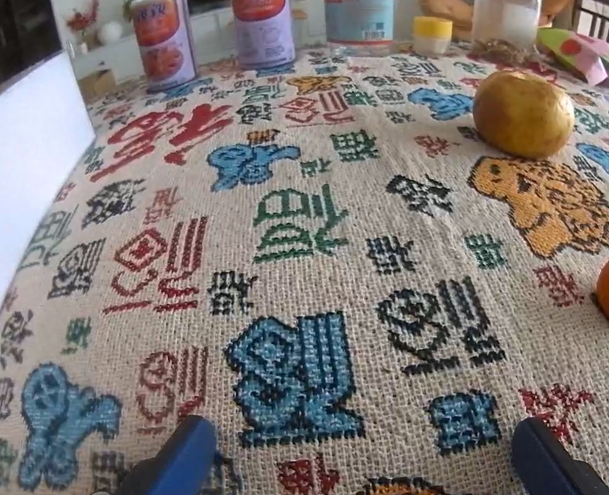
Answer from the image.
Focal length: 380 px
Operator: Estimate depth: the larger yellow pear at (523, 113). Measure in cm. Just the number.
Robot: 18.8
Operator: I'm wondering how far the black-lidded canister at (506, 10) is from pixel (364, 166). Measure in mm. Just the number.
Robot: 346
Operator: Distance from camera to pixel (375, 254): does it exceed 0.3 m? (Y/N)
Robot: N
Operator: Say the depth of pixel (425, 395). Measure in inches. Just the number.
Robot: 4.4
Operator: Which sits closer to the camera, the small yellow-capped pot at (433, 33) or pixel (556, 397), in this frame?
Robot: pixel (556, 397)
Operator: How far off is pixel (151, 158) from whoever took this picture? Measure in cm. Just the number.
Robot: 26.2
